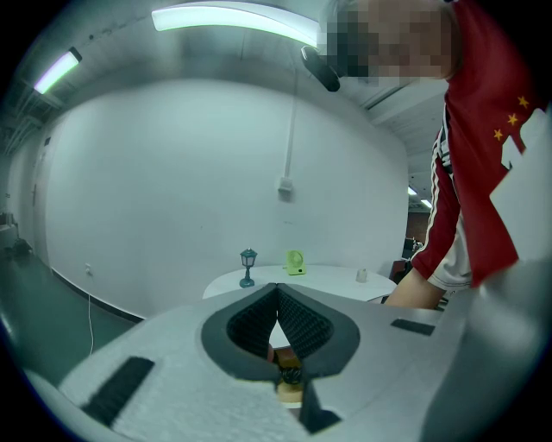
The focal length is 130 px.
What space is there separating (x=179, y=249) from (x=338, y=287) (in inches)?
41.45

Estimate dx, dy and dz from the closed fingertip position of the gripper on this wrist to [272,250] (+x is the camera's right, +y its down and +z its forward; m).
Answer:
(-0.036, 0.173, 0.831)

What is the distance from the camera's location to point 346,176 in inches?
43.05

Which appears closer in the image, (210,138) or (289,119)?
(210,138)

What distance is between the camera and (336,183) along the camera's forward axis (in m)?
1.06

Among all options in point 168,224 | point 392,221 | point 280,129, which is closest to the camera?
point 168,224

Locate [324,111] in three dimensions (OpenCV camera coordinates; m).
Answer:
(0.470, -1.065, 1.013)

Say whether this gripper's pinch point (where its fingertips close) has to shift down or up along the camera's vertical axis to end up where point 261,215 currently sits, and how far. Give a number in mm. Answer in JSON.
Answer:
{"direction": "up", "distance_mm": 87}

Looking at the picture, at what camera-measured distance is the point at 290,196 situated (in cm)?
95.6

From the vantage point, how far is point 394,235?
136.9cm

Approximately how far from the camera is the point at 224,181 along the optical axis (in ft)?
2.72

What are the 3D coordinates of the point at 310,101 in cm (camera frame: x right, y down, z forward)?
(31.9, -114.3, 96.9)

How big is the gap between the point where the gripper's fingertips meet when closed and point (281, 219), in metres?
0.84

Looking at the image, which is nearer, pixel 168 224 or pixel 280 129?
pixel 168 224

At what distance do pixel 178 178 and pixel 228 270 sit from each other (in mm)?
734

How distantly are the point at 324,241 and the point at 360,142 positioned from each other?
1155 millimetres

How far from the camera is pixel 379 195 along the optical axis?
1.24m

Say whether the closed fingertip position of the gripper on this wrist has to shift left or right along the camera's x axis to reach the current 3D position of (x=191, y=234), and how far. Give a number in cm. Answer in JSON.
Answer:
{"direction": "left", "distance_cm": 58.9}

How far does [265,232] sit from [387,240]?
1531 millimetres

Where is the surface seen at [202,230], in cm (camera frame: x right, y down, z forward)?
(-50.4, 6.7, 80.6)

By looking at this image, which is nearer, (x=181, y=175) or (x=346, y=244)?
(x=181, y=175)

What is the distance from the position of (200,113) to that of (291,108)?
0.76m

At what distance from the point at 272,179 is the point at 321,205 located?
44.5 centimetres

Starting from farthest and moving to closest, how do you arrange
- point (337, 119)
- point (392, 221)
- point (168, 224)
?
point (392, 221) → point (337, 119) → point (168, 224)

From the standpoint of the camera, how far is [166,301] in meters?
0.74

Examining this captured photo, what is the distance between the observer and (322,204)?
1.03 metres

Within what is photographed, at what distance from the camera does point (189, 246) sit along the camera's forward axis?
2.573ft
